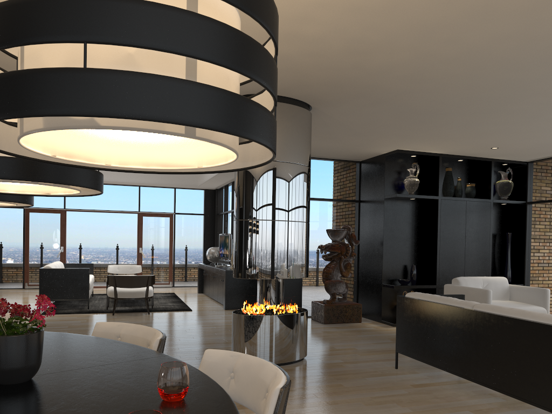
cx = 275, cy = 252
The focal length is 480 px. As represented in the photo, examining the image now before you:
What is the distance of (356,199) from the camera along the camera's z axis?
8.45 m

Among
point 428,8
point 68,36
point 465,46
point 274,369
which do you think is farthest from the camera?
point 465,46

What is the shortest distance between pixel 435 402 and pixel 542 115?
354 cm

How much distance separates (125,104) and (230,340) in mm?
5637

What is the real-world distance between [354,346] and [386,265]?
2192 mm

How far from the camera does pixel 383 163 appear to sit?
303 inches

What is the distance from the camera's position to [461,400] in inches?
153

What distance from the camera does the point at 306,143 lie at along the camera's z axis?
503 cm

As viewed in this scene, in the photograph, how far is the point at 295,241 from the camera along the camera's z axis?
16.1ft

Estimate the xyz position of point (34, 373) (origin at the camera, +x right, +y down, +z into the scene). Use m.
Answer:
(-0.82, 0.41, 1.62)

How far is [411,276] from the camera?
7709 mm

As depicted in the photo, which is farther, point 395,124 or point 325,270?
point 325,270

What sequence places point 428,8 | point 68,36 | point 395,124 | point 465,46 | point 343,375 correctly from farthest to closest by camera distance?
point 395,124, point 343,375, point 465,46, point 428,8, point 68,36

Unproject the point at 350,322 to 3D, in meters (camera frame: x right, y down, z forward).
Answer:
(1.20, 1.11, 7.62)

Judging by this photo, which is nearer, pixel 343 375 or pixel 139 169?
pixel 139 169

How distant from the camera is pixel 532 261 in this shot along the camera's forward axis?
319 inches

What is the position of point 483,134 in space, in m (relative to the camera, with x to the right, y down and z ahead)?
(2.73, -1.55, 6.24)

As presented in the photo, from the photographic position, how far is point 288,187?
4840 mm

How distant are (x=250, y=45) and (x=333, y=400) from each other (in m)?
3.46

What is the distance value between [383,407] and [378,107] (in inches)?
122

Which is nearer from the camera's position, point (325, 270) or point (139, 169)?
point (139, 169)

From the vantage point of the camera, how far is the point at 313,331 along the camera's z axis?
6.86m

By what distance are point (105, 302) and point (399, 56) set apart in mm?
7679
